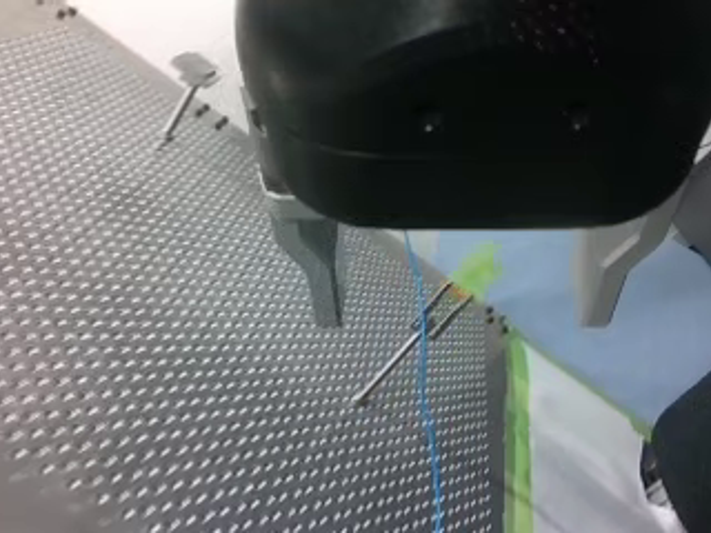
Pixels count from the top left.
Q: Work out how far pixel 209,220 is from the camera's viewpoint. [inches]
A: Its depth is about 30.9 in.
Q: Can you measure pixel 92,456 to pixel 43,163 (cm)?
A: roughly 33.3 cm
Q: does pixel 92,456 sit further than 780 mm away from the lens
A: no
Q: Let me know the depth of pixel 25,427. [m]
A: Depth: 0.468 m.
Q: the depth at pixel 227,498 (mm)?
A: 518 mm or so.
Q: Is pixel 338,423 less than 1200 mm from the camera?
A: yes
